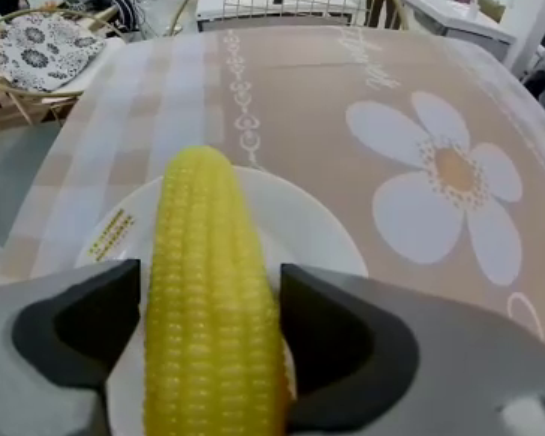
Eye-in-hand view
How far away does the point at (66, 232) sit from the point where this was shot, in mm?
113mm
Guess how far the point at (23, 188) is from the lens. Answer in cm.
74.3cm
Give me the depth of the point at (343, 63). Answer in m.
0.211m
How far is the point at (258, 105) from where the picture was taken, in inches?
6.8in
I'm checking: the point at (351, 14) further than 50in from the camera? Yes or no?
No
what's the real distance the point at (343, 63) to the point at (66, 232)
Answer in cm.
29.9cm
